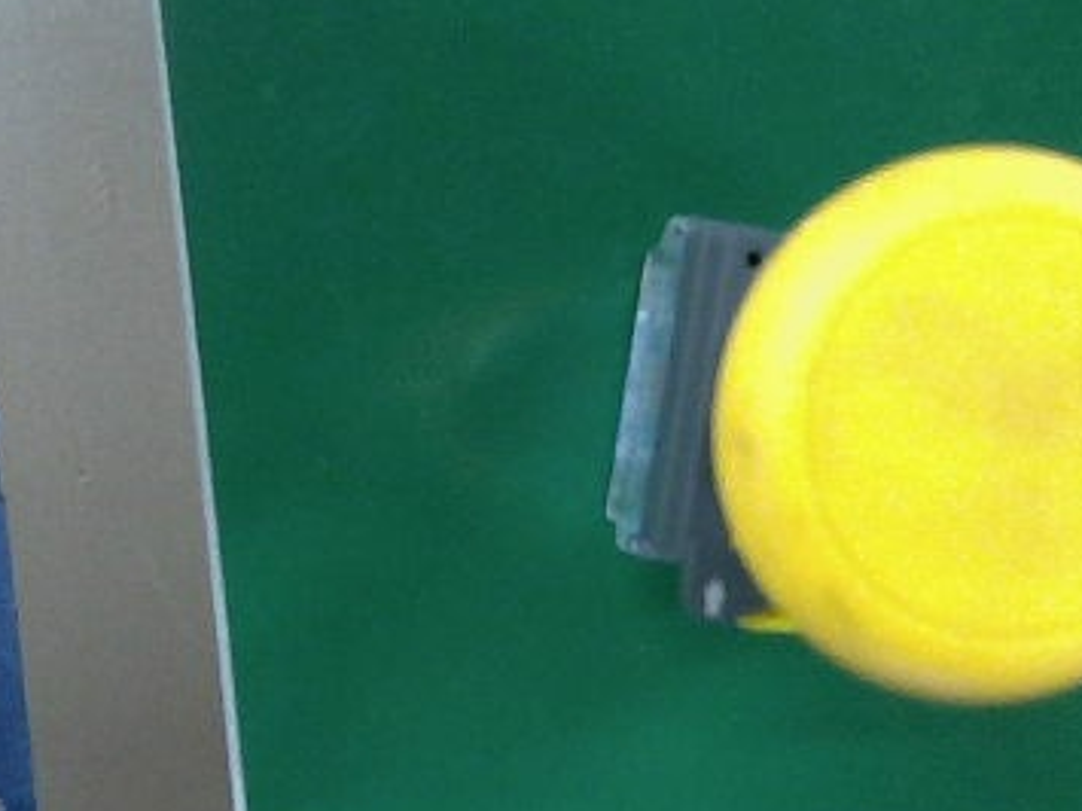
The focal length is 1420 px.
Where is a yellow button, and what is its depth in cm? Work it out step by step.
Pixel: (989, 382)
Edges: (985, 147), (985, 699)
Size in the image = 699 - 147 = 552 px
Real size ~ 5.3 cm
Distance = focal length * real size / size in the image = 1420 * 5.3 / 552 = 13.6 cm
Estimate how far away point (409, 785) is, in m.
0.168
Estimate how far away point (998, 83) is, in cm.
16.4
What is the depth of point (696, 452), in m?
0.156
